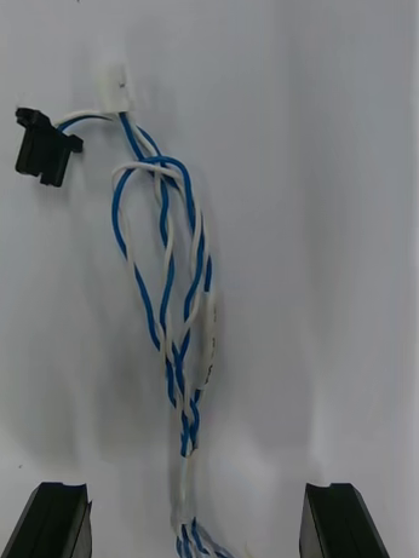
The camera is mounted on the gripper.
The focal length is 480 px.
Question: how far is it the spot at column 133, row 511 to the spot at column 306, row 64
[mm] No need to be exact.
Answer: 110 millimeters

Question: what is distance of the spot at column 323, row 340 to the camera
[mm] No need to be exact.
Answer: 106 millimeters

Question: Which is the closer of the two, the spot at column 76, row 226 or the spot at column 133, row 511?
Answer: the spot at column 76, row 226

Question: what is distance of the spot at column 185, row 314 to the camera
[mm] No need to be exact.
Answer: 102 millimeters

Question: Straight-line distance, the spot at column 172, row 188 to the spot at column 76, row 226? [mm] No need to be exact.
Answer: 21 millimeters

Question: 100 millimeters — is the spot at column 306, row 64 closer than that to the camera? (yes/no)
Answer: yes

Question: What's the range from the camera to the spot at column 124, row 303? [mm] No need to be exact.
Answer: 101 millimeters

